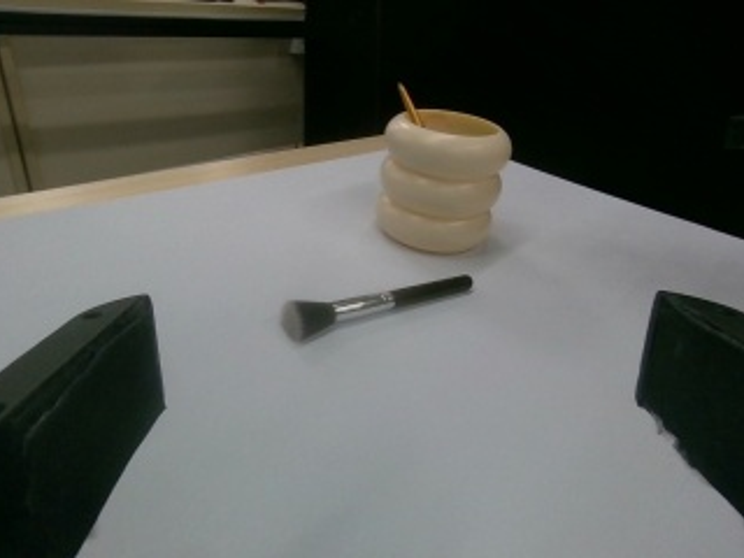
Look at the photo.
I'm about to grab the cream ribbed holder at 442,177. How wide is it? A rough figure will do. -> 9 centimeters.
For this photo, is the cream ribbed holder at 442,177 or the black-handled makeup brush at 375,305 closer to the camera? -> The black-handled makeup brush.
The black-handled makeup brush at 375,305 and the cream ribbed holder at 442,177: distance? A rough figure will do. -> 12 centimeters.
